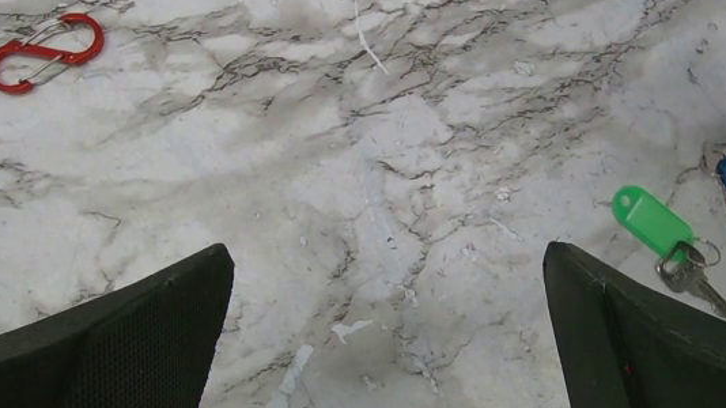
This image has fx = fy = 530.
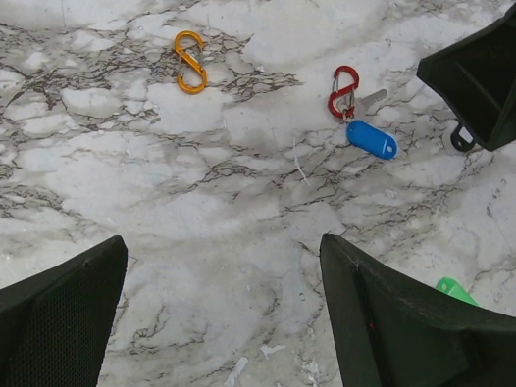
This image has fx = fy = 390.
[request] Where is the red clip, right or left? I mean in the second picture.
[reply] Right.
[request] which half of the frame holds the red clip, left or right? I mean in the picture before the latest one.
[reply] Left.
